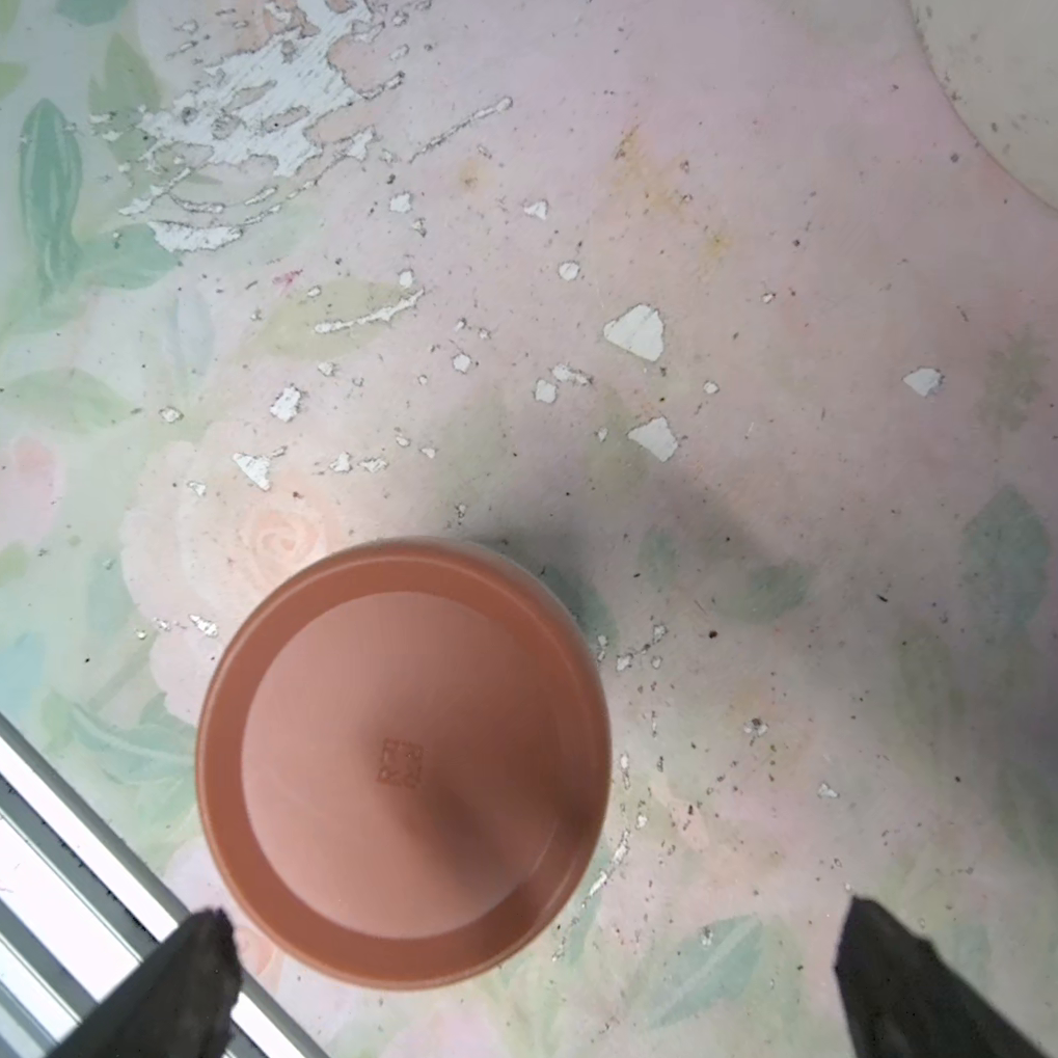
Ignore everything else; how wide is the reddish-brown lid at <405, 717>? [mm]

About 78mm

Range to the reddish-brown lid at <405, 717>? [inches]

About 5.2in

